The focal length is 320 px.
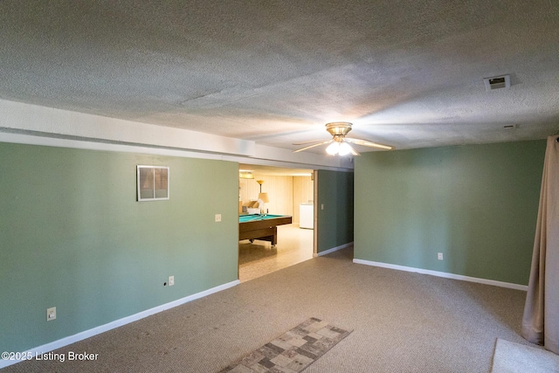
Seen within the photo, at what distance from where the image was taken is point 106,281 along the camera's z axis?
3344mm

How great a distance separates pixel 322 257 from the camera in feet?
21.9

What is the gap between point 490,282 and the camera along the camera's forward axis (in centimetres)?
482

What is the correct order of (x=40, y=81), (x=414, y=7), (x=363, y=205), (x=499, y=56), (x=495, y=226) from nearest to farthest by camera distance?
(x=414, y=7)
(x=499, y=56)
(x=40, y=81)
(x=495, y=226)
(x=363, y=205)

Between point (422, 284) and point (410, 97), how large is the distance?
11.6 feet

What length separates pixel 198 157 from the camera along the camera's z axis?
167 inches

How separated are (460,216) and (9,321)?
18.9 feet

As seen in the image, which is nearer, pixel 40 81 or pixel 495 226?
pixel 40 81

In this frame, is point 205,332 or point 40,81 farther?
point 205,332

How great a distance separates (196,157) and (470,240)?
435cm

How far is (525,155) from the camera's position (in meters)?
4.54

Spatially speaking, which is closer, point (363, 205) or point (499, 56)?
point (499, 56)

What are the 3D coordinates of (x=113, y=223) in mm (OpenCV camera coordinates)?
(-1776, 392, 3393)

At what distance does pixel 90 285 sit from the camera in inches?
126

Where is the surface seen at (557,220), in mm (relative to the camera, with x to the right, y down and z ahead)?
(2544, 311, 2906)

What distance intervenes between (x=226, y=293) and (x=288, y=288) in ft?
2.92

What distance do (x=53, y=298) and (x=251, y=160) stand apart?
123 inches

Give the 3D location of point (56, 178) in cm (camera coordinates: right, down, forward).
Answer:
(-208, -7, 297)

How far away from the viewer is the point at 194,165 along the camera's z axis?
165 inches

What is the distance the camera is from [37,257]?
2863 mm

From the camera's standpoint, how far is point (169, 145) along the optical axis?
12.0 feet

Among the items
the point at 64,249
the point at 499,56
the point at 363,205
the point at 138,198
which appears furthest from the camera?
the point at 363,205

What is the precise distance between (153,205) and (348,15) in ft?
10.5
